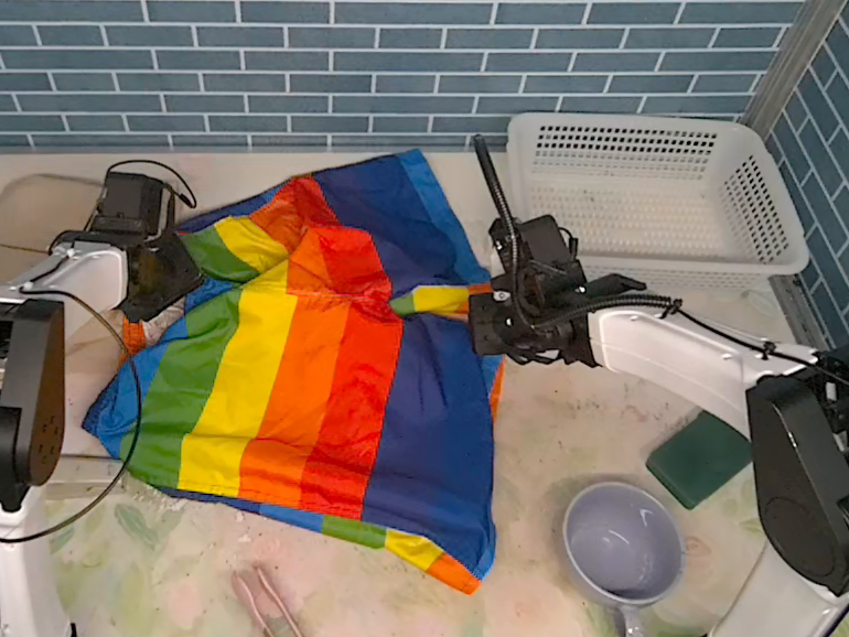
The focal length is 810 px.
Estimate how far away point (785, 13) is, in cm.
109.7
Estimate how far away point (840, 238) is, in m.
1.051
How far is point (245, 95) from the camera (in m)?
1.205
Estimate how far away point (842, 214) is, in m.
1.053
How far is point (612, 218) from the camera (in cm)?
116.9
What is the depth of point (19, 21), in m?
1.101
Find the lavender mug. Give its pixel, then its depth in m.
(623, 541), 0.861 m
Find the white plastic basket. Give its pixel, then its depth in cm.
(675, 200), 119.4 cm
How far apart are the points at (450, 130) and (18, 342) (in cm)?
84.4
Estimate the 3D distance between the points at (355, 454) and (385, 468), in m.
0.041
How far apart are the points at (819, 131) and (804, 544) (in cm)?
78.3
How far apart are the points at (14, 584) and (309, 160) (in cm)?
75.3
